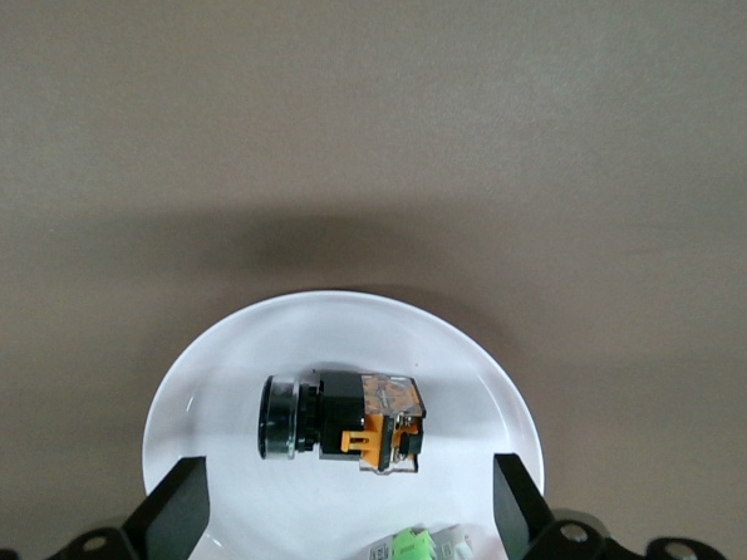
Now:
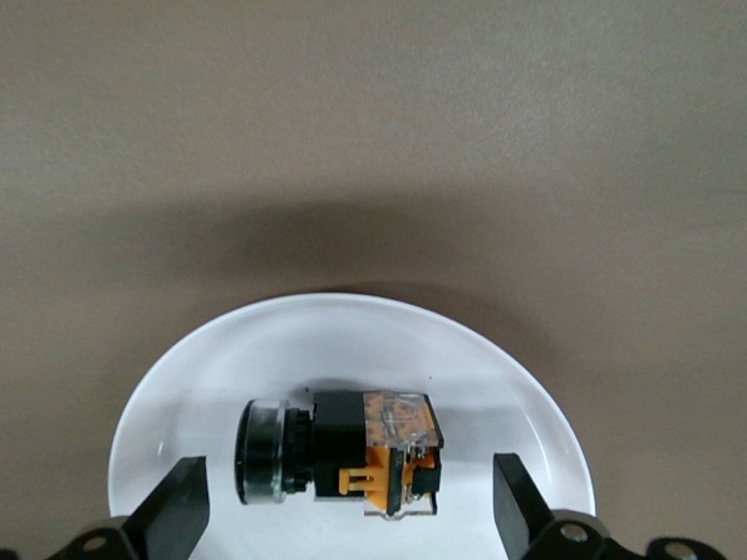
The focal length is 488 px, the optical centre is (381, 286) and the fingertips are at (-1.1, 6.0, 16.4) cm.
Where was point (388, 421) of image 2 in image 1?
[382, 396]
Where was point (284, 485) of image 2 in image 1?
[297, 444]
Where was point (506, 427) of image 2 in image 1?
[477, 408]
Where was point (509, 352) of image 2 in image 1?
[483, 346]
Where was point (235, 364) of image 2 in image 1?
[254, 348]
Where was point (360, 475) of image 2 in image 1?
[359, 437]
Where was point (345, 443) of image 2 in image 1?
[347, 410]
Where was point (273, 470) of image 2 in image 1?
[289, 431]
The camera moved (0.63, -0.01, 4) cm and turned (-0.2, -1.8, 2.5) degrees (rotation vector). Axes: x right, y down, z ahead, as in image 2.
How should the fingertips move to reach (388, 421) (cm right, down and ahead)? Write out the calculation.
Same point in image 1: (382, 396)
Lens distortion: small
Corrected for the turn = (382, 396) rotated by (0.2, 1.8, -2.5) degrees = (402, 394)
Shift in y = 394 - 421 = -27 px
Pixels from centre = 394 - 286 = 108 px
Depth = (focal length * move down - pixels from centre * move ahead) / shift = (488 * (-0.01) - 108 * 4) / (-27) = (-4.88 - 432) / (-27) = -436.88 / (-27) = 16.2 cm
Right of the camera = (x - centre x) * depth / focal length = (388 - 381) * 16.2 / 488 = 0.2 cm
Down from the camera = (y - centre y) * depth / focal length = (421 - 286) * 16.2 / 488 = 4.5 cm
From the fingertips = (right, down, depth) - fingertips = (0.2, 4.5, 16.2) - (-1.1, 6.0, 16.4) = (1.3, -1.5, -0.2) cm
Is that point where the fingertips would close? maybe
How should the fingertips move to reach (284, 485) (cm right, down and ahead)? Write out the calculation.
Same point in image 1: (297, 444)
Lens distortion: small
Corrected for the turn = (297, 444) rotated by (0.2, 1.8, -2.5) degrees = (320, 445)
Shift in y = 445 - 485 = -40 px
Pixels from centre = 445 - 286 = 159 px
Depth = (focal length * move down - pixels from centre * move ahead) / shift = (488 * (-0.01) - 159 * 4) / (-40) = (-4.88 - 636) / (-40) = -640.88 / (-40) = 16.0 cm
Right of the camera = (x - centre x) * depth / focal length = (284 - 381) * 16.0 / 488 = -3.2 cm
Down from the camera = (y - centre y) * depth / focal length = (485 - 286) * 16.0 / 488 = 6.5 cm
From the fingertips = (right, down, depth) - fingertips = (-3.2, 6.5, 16.0) - (-1.1, 6.0, 16.4) = (-2.1, 0.5, -0.4) cm
Is that point where the fingertips would close? maybe
